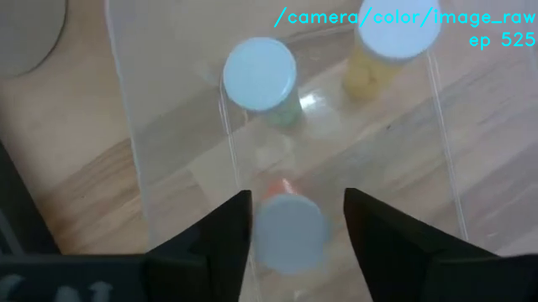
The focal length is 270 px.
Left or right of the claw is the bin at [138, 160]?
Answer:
The bin at [138, 160]? left.
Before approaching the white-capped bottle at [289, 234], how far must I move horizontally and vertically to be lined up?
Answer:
Shift it 0.2 cm to the left and 1.7 cm down.
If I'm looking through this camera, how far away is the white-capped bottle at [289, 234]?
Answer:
About 11.5 cm from the camera.
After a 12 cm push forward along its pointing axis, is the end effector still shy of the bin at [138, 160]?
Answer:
Nope
